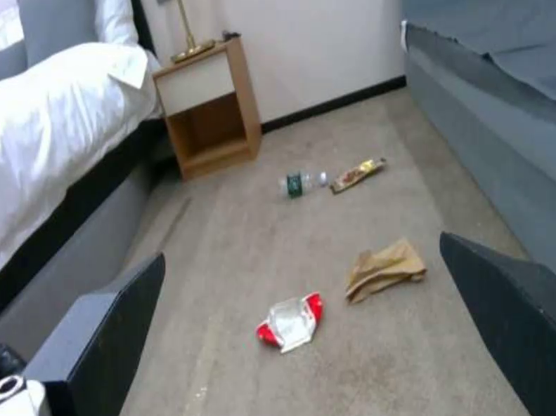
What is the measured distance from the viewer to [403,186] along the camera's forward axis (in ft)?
3.676

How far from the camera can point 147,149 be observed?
1.765m

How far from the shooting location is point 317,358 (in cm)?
71.7

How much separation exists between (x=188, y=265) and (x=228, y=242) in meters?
0.145

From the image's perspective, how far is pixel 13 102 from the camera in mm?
984

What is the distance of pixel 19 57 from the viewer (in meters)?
1.650

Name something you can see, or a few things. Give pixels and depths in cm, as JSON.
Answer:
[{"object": "red-and-white packet", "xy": [289, 322], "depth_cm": 77.2}]

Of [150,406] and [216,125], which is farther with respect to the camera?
[216,125]

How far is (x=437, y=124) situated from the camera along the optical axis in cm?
130.4

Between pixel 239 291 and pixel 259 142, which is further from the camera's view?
pixel 259 142

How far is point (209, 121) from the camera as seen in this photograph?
2042 mm

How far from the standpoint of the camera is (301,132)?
1860mm

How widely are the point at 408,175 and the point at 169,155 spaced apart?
1.474m

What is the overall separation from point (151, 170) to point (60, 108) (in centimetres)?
81.9

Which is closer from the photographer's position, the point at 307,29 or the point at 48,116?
the point at 48,116

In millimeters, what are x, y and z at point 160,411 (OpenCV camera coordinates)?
(-254, 330, 739)

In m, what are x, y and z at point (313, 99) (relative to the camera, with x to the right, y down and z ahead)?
(0.198, -0.459, 1.972)

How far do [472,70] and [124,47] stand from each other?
128.6cm
